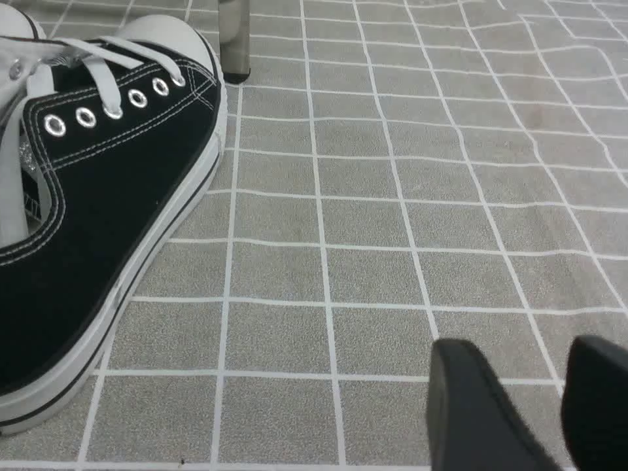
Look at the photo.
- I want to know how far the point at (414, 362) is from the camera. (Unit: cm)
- Relative to the camera, the point at (414, 362) sits at a depth of 26.8 centimeters.
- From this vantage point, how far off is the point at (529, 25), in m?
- The distance from the camera to the point at (529, 25) is 0.560 meters.
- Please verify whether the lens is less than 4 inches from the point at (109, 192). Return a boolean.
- False
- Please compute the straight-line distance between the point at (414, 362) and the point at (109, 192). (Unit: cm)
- A straight line from the point at (414, 362) to the point at (109, 192) would be 15.3 centimeters long.
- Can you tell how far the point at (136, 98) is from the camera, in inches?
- The point at (136, 98) lies at roughly 10.7 inches from the camera.
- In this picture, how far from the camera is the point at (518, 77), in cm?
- In this image, the depth of the point at (518, 77) is roughly 48.5 centimeters.
